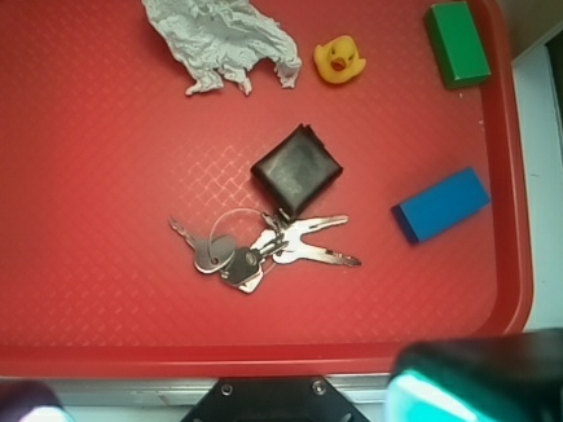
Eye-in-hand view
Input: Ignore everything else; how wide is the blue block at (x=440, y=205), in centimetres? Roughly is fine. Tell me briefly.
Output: The blue block at (x=440, y=205) measures 3 centimetres across.
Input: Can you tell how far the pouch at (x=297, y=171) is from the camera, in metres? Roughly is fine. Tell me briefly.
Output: The range from the camera to the pouch at (x=297, y=171) is 0.28 metres.
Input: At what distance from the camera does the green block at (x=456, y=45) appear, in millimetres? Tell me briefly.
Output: In camera coordinates, the green block at (x=456, y=45) has a depth of 300 millimetres.
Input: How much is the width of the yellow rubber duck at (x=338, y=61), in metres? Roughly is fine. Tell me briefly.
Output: The real-world width of the yellow rubber duck at (x=338, y=61) is close to 0.03 metres.
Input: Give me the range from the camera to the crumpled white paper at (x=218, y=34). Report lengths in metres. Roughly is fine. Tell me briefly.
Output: The camera sees the crumpled white paper at (x=218, y=34) at a depth of 0.29 metres.
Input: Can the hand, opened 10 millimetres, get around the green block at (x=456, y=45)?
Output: no
